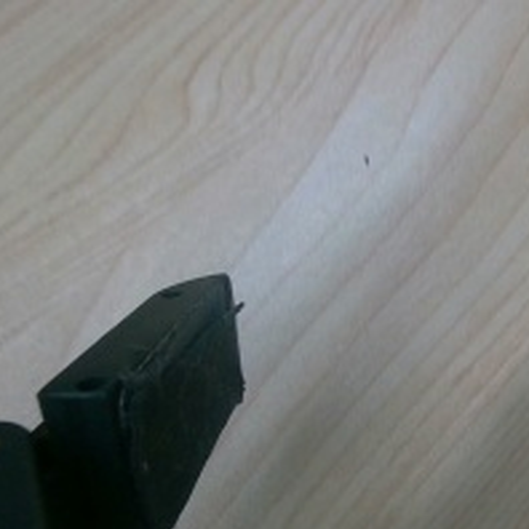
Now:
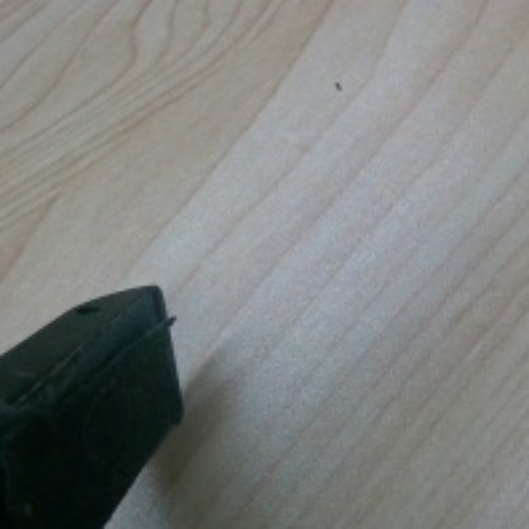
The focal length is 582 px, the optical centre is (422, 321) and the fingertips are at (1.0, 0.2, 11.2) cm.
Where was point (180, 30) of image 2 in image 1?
[227, 93]
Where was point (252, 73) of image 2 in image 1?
[292, 141]
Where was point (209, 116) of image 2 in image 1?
[254, 181]
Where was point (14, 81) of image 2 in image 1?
[82, 134]
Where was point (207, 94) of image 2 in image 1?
[252, 159]
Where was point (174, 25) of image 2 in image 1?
[223, 88]
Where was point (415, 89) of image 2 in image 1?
[433, 166]
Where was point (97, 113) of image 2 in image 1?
[156, 171]
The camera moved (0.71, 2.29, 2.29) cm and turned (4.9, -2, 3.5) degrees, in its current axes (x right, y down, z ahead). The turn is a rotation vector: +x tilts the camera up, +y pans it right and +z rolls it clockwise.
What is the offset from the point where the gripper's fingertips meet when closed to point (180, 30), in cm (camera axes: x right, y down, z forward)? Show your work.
In image 1: (227, 93)
Lens distortion: small
Corrected for the turn = (227, 93) rotated by (-4.9, 2, -3.5) degrees = (243, 162)
Shift in y = 162 − 30 = 132 px
Pixels from centre = 162 − 321 = -159 px
Depth = (focal length × move down − pixels from centre × move ahead) ÷ shift = (582 × 2.29 − (-159) × 2.29) ÷ 132 = (1332.78 − (-364.11)) ÷ 132 = 1696.89 ÷ 132 = 12.9 cm
Right of the camera = (x − centre x) × depth ÷ focal length = (180 − 422) × 12.9 ÷ 582 = -5.4 cm
Down from the camera = (y − centre y) × depth ÷ focal length = (30 − 321) × 12.9 ÷ 582 = -6.5 cm
From the fingertips = (right, down, depth) − fingertips = (-5.4, -6.5, 12.9) − (1.0, 0.2, 11.2) = (-6.4, -6.7, 1.7) cm
If I closed now, would that point be between the fingertips? no
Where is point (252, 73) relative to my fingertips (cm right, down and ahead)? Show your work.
In image 1: (292, 141)
Lens distortion: small
Corrected for the turn = (292, 141) rotated by (-4.9, 2, -3.5) degrees = (307, 203)
Shift in y = 203 − 73 = 130 px
Pixels from centre = 203 − 321 = -118 px
Depth = (focal length × move down − pixels from centre × move ahead) ÷ shift = (582 × 2.29 − (-118) × 2.29) ÷ 130 = (1332.78 − (-270.22)) ÷ 130 = 1603 ÷ 130 = 12.3 cm
Right of the camera = (x − centre x) × depth ÷ focal length = (252 − 422) × 12.3 ÷ 582 = -3.6 cm
Down from the camera = (y − centre y) × depth ÷ focal length = (73 − 321) × 12.3 ÷ 582 = -5.2 cm
From the fingertips = (right, down, depth) − fingertips = (-3.6, -5.2, 12.3) − (1.0, 0.2, 11.2) = (-4.6, -5.4, 1.1) cm
If I closed now, would that point be between the fingertips? no
